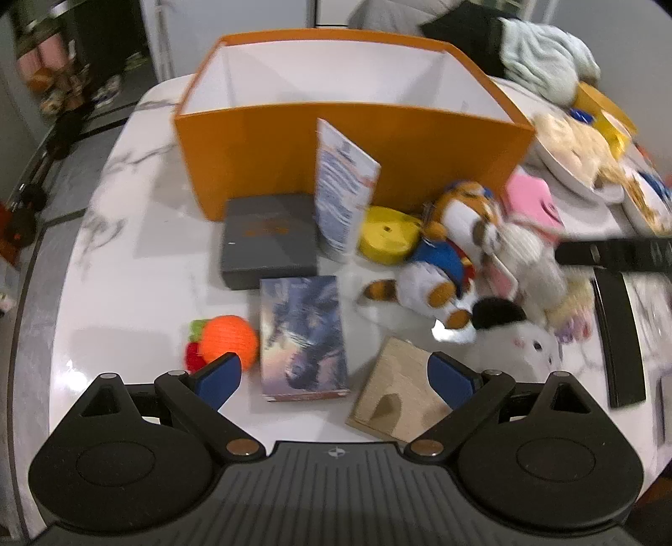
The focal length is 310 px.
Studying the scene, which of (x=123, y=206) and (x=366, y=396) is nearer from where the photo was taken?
(x=366, y=396)

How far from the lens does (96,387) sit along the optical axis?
7.3 centimetres

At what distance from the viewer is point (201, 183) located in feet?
0.739

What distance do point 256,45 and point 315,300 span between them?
0.318 metres

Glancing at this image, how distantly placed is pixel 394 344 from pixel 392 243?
0.081 metres

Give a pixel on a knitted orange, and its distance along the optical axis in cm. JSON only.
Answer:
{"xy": [229, 342], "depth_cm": 18.1}

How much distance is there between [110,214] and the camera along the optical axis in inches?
10.72

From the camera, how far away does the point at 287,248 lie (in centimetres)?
22.3

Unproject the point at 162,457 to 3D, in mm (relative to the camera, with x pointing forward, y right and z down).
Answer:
(51, -36, 37)

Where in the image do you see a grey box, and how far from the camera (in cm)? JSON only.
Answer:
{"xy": [269, 240], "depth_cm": 22.5}

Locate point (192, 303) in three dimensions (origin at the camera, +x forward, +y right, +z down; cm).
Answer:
(23.3, -11.5, 1.8)

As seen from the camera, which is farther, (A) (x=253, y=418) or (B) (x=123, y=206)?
(B) (x=123, y=206)

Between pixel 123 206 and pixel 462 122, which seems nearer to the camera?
pixel 462 122

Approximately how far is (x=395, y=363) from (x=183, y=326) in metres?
0.162

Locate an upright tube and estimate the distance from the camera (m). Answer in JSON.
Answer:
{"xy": [342, 198], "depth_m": 0.199}

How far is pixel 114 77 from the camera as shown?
1.841m

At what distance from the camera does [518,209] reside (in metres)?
0.286

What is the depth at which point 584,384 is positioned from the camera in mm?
215

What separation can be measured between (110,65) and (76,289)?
309.9 cm

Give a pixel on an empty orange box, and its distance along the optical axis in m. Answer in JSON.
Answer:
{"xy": [434, 150], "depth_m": 0.222}

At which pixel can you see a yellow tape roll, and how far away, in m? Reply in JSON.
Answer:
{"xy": [389, 235], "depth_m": 0.252}

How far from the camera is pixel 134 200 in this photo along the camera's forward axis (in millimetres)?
283

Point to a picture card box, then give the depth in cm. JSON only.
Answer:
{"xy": [303, 336], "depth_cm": 20.2}
